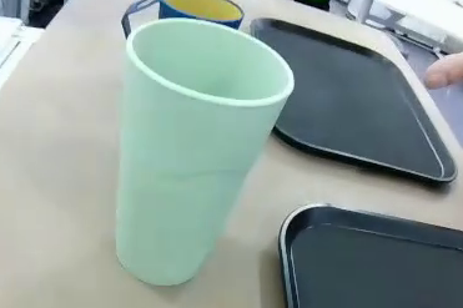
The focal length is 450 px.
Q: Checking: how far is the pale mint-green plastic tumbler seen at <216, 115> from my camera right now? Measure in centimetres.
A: 19.9 centimetres
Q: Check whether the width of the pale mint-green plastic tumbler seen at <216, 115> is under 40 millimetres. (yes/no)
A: No
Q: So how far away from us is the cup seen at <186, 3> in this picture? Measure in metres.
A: 0.395 metres
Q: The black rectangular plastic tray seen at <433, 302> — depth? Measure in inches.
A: 13.8 inches
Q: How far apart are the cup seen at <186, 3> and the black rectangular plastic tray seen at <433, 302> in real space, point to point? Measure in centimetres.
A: 35.2 centimetres
